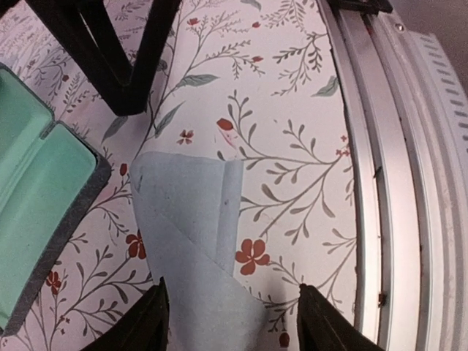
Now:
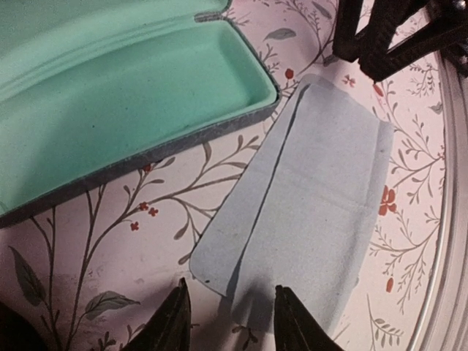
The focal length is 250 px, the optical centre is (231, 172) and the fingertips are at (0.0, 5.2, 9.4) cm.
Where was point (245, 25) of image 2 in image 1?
[87, 135]
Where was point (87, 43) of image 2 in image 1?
out of view
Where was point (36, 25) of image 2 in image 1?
out of view
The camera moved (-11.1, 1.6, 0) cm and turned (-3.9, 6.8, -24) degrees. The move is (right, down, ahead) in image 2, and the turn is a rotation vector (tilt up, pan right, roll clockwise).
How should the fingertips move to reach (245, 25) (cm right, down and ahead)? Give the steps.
Same point in image 1: (87, 135)
Lens distortion: too large to triangulate
Depth by eye ≈ 14.5 cm
Right of the camera ≈ 0.9 cm
Down from the camera ≈ -9.7 cm
From the fingertips = (right, down, depth) - fingertips = (0.9, -9.7, 14.5) - (0.0, 5.2, 9.4) = (0.9, -14.9, 5.1) cm
Is that point where the fingertips would close? no
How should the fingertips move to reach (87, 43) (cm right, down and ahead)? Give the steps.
Same point in image 1: out of view, so can't triangulate
Depth by eye ≈ 9.8 cm
Right of the camera ≈ -7.2 cm
Down from the camera ≈ -6.4 cm
From the fingertips = (right, down, depth) - fingertips = (-7.2, -6.4, 9.8) - (0.0, 5.2, 9.4) = (-7.2, -11.6, 0.4) cm
Is that point where the fingertips would close? no
